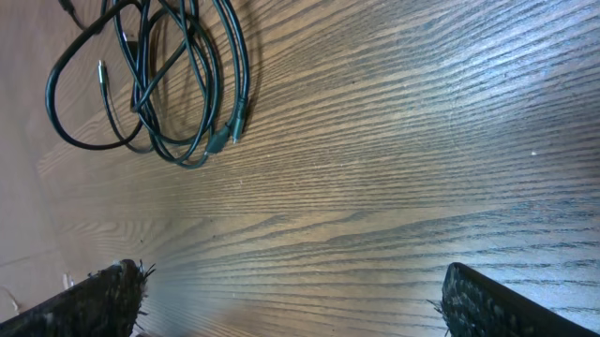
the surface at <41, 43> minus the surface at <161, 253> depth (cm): 13.1
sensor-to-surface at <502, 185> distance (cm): 13.8
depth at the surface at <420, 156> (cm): 15.9
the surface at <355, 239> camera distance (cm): 19.6
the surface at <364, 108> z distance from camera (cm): 17.2
